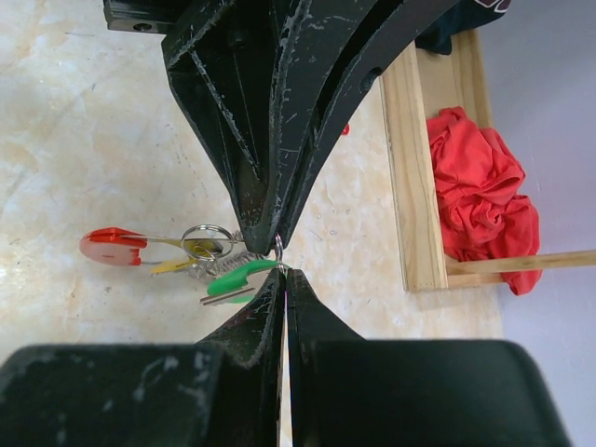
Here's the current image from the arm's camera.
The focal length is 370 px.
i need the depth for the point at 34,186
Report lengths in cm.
23.7 centimeters
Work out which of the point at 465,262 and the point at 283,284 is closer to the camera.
The point at 283,284
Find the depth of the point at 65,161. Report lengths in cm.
25.1 centimeters
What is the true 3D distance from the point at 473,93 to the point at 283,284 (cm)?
64.5 centimeters
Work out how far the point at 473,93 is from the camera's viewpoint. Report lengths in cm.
63.2 centimeters
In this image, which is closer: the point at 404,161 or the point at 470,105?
The point at 404,161
